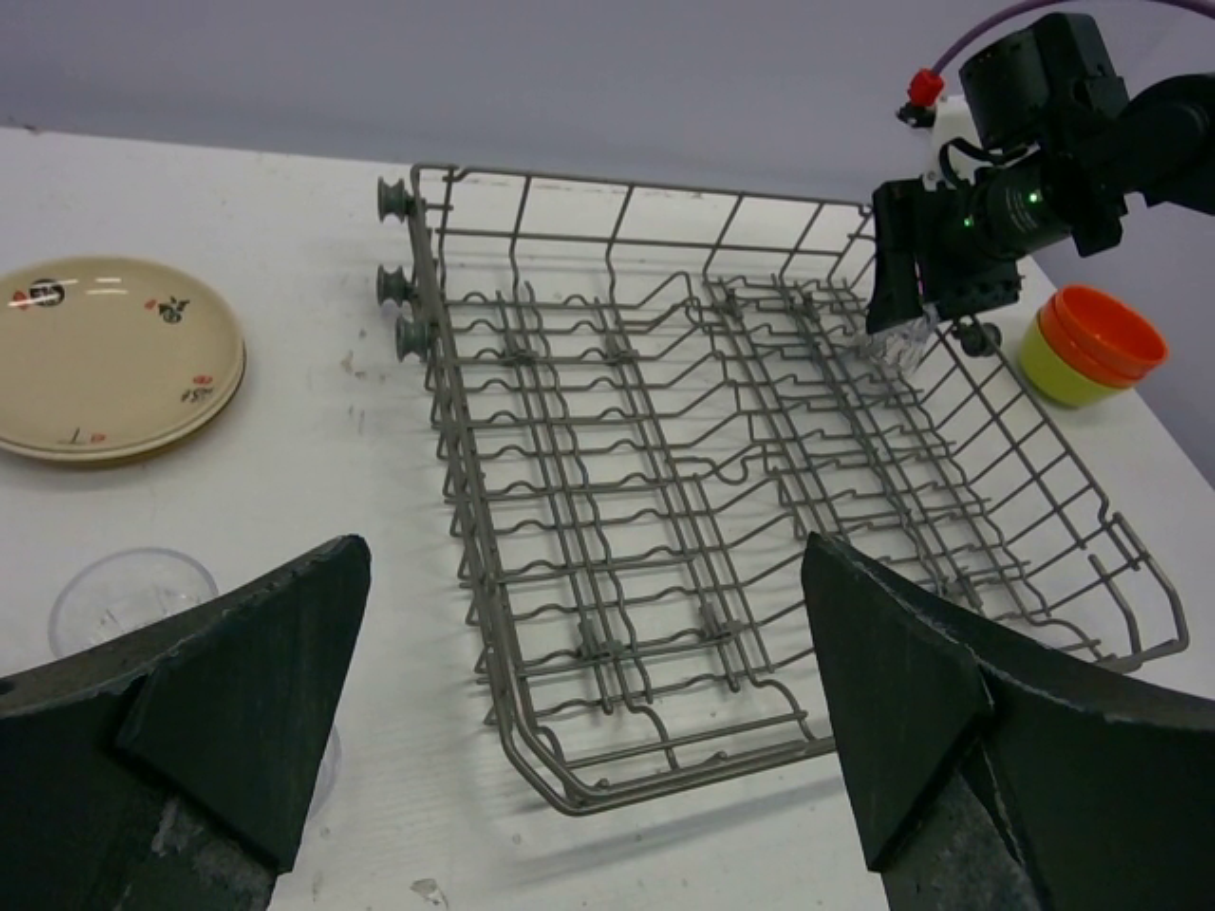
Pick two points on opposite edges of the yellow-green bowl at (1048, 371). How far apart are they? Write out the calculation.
Actual size ≈ 8.7 cm
Opposite edges: (1023, 341), (1094, 402)
Apparent size = √((1094 − 1023)² + (402 − 341)²) = 94 px
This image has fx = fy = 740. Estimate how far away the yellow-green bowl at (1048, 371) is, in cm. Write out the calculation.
Depth = focal length × actual size ÷ apparent size = 740 × 8.7 ÷ 94 = 68.5 cm
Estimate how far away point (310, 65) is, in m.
0.59
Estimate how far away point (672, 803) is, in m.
0.40
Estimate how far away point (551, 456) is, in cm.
51.1
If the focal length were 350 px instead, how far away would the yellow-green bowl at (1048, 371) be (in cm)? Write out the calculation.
Depth = focal length × actual size ÷ apparent size = 350 × 8.7 ÷ 94 = 32.4 cm
